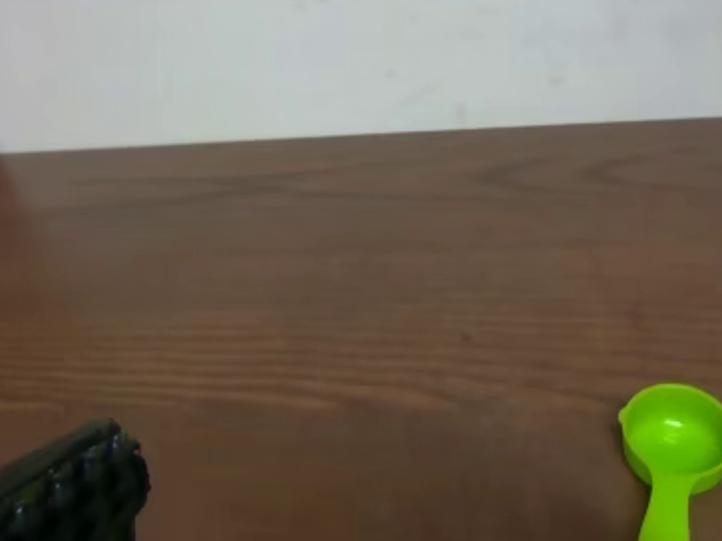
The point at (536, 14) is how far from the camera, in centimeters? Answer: About 52.7 cm
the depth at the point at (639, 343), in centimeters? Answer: About 33.3 cm
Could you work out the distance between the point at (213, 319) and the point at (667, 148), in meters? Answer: About 0.382 m
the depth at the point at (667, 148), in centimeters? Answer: About 51.0 cm
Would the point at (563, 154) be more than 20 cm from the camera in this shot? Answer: Yes
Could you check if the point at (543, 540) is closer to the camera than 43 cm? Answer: Yes
